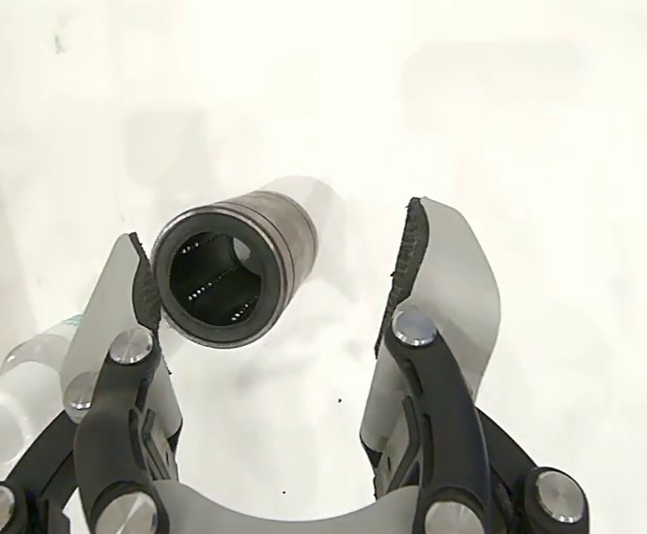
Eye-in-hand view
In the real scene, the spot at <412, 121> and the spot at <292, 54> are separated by 6.3 centimeters, point to point.
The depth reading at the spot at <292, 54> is 19.9 centimeters.
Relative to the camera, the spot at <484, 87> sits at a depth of 18.9 centimeters.
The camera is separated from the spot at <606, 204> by 19.3 centimeters.
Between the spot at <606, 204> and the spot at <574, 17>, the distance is 8.1 centimeters.
